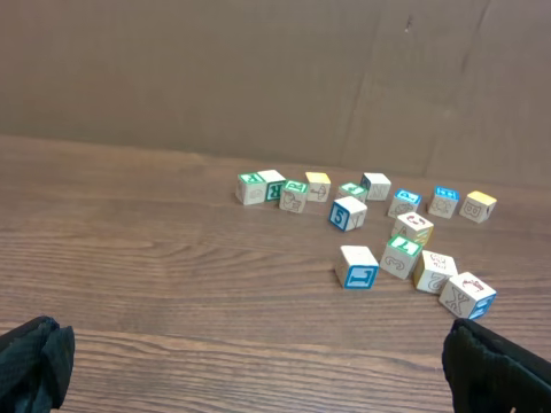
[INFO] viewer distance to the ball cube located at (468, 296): 333 mm
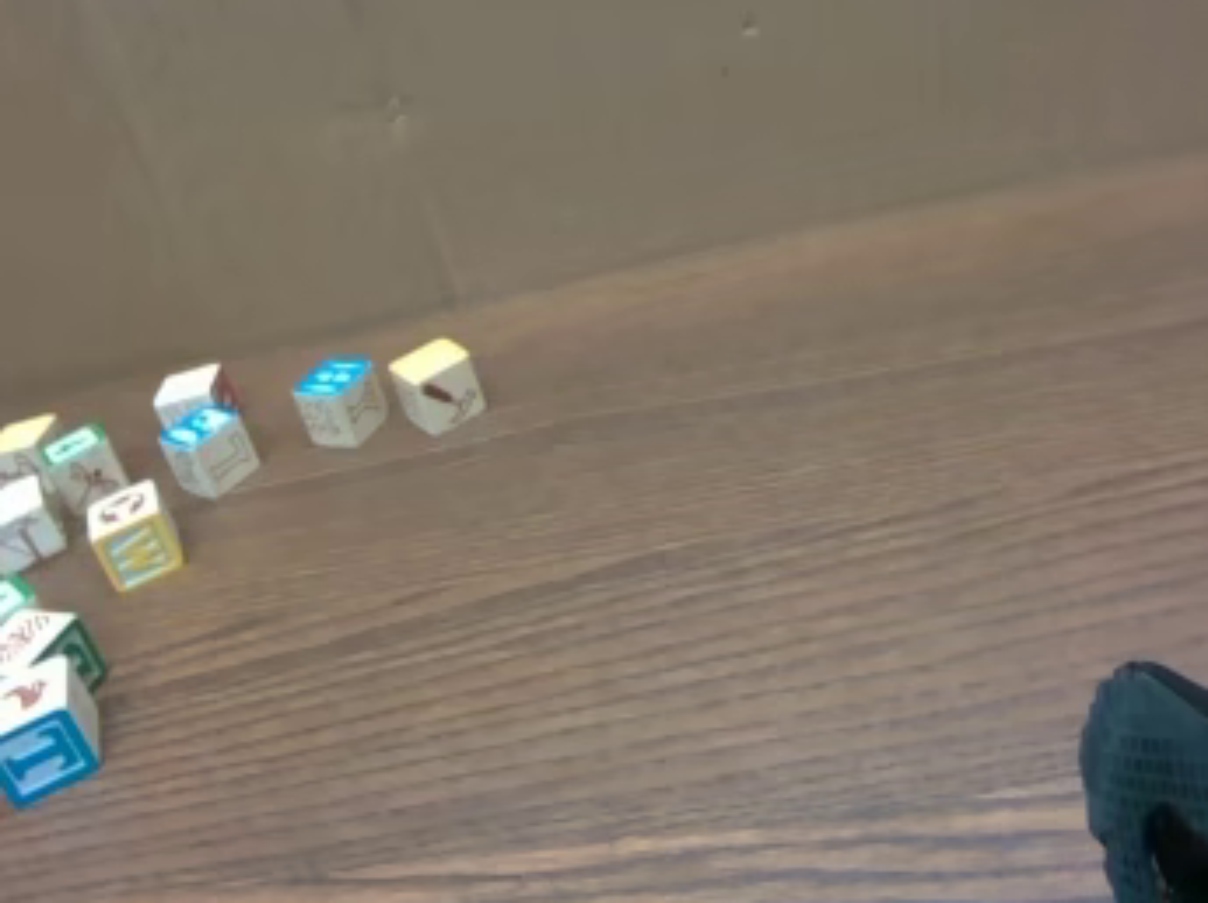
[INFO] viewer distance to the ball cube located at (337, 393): 527 mm
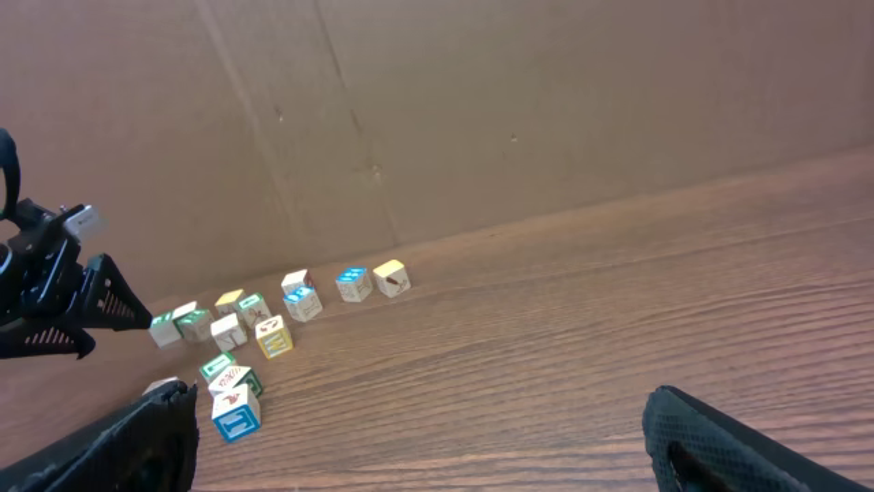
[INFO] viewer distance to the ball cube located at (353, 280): 527 mm
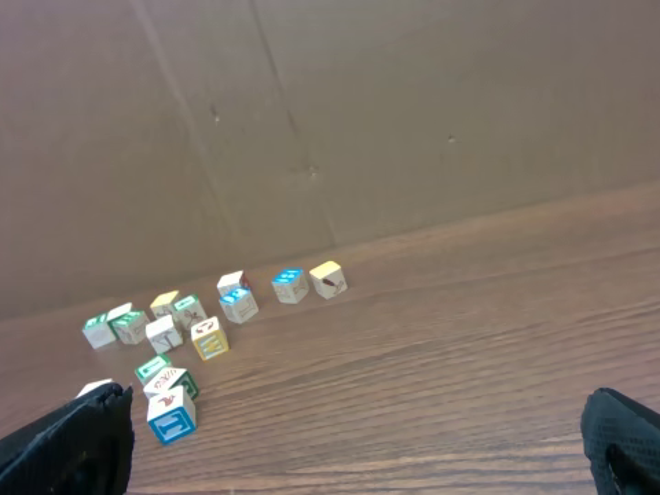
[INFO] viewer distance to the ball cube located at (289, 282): 527 mm
